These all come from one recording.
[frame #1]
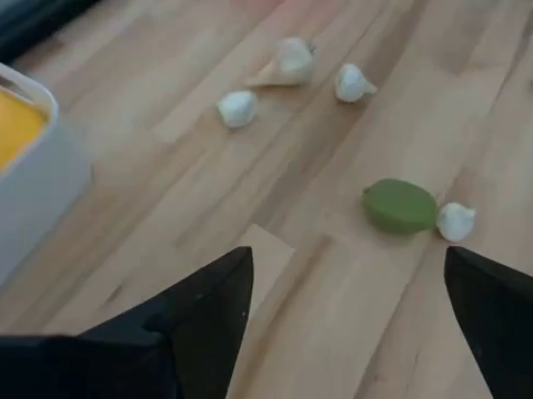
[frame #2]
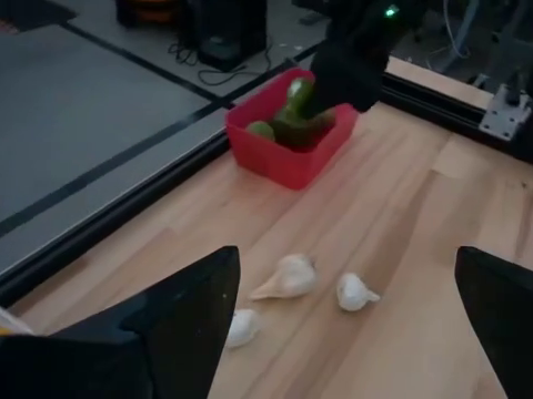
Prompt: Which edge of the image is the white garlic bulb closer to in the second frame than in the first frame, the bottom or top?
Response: Bottom

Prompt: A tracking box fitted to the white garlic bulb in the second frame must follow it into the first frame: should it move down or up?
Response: Up

